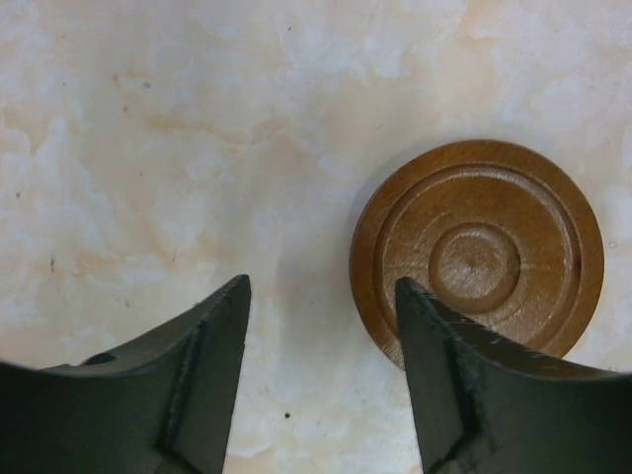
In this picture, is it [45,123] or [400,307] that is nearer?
[400,307]

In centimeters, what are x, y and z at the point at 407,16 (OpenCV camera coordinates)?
(3.8, -9.8, 16.9)

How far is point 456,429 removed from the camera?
3.07 inches

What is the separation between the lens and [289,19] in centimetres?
16.9

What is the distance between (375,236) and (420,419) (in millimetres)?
77

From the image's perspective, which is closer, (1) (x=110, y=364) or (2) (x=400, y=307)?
(1) (x=110, y=364)

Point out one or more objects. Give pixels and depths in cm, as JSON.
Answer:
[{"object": "dark brown ringed coaster", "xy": [479, 259], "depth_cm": 17.0}]

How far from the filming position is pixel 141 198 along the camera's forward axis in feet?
0.568

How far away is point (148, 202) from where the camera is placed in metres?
0.173

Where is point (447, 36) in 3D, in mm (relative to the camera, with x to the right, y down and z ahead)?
(56, -90, 170)

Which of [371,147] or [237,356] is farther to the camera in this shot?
[371,147]

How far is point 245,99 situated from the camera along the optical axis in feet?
0.560

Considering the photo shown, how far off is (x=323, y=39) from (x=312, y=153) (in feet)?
0.166

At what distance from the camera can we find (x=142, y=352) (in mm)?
78

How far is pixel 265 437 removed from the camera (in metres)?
0.180

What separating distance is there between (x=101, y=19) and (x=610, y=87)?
0.229 metres

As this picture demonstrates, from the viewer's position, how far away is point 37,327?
0.578 feet
